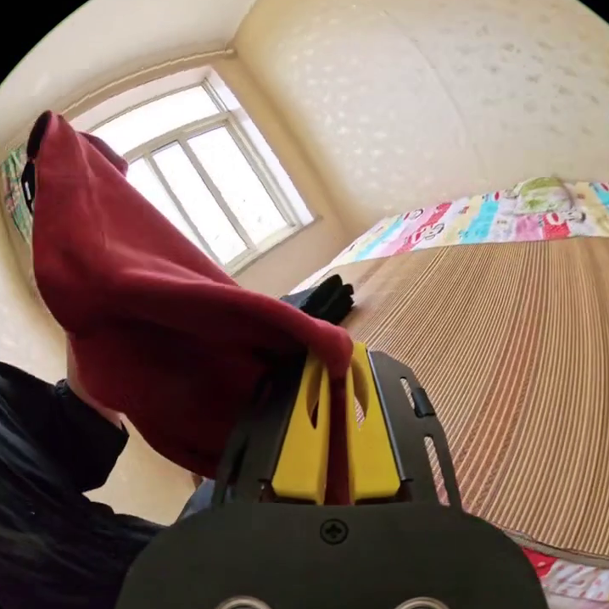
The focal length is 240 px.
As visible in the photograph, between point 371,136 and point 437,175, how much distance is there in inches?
23.23

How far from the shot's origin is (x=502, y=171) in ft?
3.51

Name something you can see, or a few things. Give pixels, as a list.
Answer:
- patterned sheet (511, 216)
- bare striped mat (521, 373)
- red long sleeve (139, 289)
- window (198, 178)

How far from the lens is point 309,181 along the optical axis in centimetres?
214.2

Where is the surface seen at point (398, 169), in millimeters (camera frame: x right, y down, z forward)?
(678, -1074, 1640)

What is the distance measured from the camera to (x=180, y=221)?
5.760 ft

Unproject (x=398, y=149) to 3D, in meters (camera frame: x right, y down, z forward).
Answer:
(0.645, -1.186, 1.536)

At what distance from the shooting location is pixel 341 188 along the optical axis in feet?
6.95

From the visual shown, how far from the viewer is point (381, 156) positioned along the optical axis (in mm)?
1669

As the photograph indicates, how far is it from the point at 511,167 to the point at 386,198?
102.3cm

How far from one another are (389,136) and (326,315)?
156.6 centimetres

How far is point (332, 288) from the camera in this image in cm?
89.8

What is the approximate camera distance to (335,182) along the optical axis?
83.27 inches

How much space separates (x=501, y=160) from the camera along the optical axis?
3.396 feet
